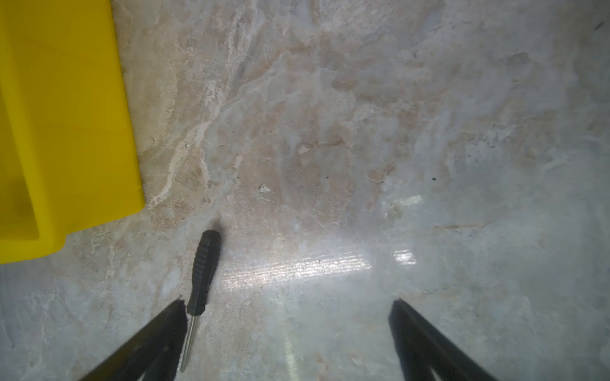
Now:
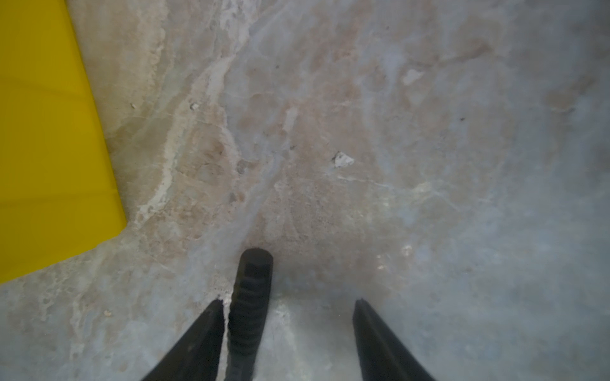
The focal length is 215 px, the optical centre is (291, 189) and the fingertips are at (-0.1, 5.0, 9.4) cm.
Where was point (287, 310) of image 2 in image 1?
[229, 267]
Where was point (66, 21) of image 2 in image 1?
[121, 86]
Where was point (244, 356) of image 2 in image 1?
[198, 284]
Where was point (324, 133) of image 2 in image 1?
[255, 173]
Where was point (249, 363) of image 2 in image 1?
[203, 291]
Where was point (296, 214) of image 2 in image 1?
[237, 214]
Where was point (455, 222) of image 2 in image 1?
[320, 232]
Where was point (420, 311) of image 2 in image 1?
[299, 279]
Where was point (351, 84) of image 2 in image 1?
[271, 148]
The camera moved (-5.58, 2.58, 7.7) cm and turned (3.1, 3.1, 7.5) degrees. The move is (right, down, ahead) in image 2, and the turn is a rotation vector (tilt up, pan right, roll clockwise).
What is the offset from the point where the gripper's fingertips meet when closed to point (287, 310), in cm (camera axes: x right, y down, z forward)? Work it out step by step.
In image 1: (229, 267)
Lens distortion: small
Corrected for the turn = (229, 267) rotated by (-3.1, -3.1, -7.5) degrees = (227, 290)
Disparity in x = 227 - 287 = -60 px
Pixels from centre = 227 - 291 = -64 px
Depth = (focal length * move right - pixels from centre * move ahead) / disparity = (215 * (-5.58) - (-64) * 7.7) / (-60) = (-1199.7 - (-492.8)) / (-60) = -706.9 / (-60) = 11.8 cm
Right of the camera ≈ -0.2 cm
Down from the camera ≈ 6.2 cm
Offset = (right, down, depth) - fingertips = (-0.2, 6.2, 11.8) - (-0.1, 5.0, 9.4) = (-0.1, 1.2, 2.4) cm
Between the fingers? no
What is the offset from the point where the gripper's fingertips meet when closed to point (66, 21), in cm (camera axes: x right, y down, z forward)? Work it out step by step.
In image 1: (121, 86)
Lens distortion: small
Corrected for the turn = (121, 86) rotated by (-3.1, -3.1, -7.5) degrees = (94, 120)
Disparity in y = 120 - 21 = 99 px
Pixels from centre = 120 - 189 = -69 px
Depth = (focal length * move down - pixels from centre * move ahead) / disparity = (215 * 2.58 - (-69) * 7.7) / 99 = (554.7 - (-531.3)) / 99 = 1086 / 99 = 11.0 cm
Right of the camera ≈ -11.6 cm
Down from the camera ≈ -8.1 cm
Offset = (right, down, depth) - fingertips = (-11.6, -8.1, 11.0) - (-0.1, 5.0, 9.4) = (-11.5, -13.1, 1.6) cm
Between the fingers? no
